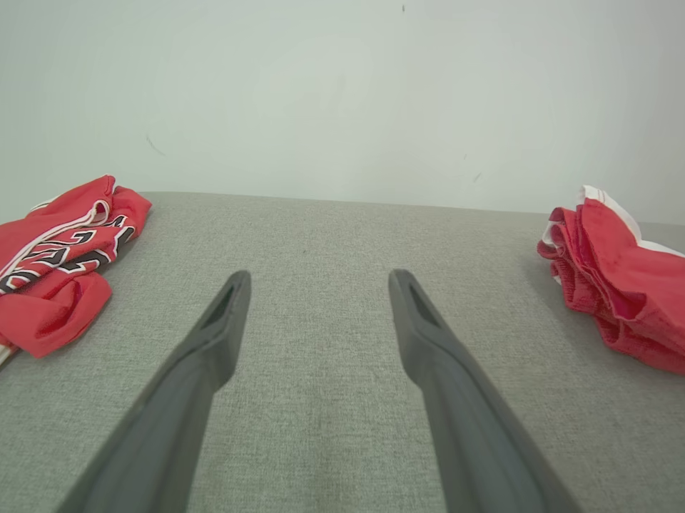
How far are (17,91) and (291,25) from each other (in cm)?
44.0

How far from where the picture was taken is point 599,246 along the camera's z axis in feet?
0.878

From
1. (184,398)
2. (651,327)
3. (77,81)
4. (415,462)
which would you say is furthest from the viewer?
(77,81)

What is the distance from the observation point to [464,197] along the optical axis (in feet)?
2.115

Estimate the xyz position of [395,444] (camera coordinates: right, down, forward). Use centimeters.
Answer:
(2.7, 9.7, 17.5)

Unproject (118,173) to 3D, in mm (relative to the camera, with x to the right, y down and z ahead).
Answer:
(-385, -144, 562)

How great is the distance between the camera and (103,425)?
162 millimetres

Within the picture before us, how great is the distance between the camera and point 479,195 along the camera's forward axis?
0.644m

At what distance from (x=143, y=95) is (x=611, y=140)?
0.775 metres

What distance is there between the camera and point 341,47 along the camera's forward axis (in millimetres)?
515

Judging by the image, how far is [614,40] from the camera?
54.4 centimetres

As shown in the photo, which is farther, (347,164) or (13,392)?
(347,164)

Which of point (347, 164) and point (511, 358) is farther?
point (347, 164)

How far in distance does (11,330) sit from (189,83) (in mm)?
461

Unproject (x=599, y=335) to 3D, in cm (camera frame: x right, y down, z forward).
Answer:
(18.6, 5.8, 25.8)

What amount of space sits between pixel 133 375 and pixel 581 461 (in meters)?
0.249

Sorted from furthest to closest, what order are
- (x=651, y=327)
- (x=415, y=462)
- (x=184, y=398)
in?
1. (x=651, y=327)
2. (x=415, y=462)
3. (x=184, y=398)

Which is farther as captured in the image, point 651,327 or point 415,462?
point 651,327

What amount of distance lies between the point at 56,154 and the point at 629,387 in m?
0.777

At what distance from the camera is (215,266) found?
0.280 m

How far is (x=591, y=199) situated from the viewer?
28.9cm

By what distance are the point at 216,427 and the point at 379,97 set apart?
52.4cm

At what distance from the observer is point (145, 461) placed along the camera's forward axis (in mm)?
52
